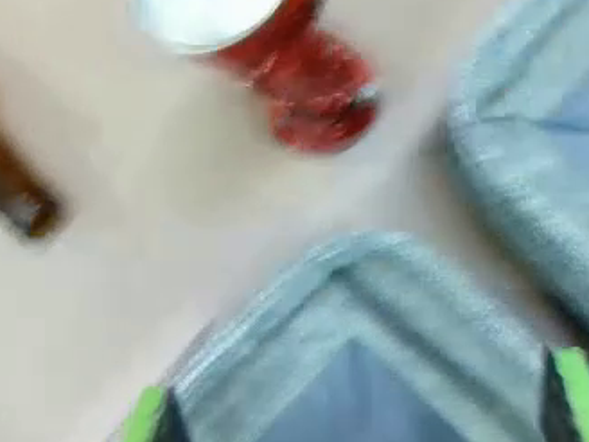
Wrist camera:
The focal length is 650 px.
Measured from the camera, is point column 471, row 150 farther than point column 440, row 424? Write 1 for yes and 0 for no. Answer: 0
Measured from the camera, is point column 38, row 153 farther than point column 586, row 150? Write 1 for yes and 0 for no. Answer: 1
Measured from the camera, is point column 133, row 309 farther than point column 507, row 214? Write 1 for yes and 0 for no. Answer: 1
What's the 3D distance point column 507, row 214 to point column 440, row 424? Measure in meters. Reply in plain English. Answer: About 0.104 metres.
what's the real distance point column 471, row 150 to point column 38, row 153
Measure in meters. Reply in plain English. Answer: That's roughly 0.219 metres.
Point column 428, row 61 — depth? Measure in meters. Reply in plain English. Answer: The depth is 0.282 metres.
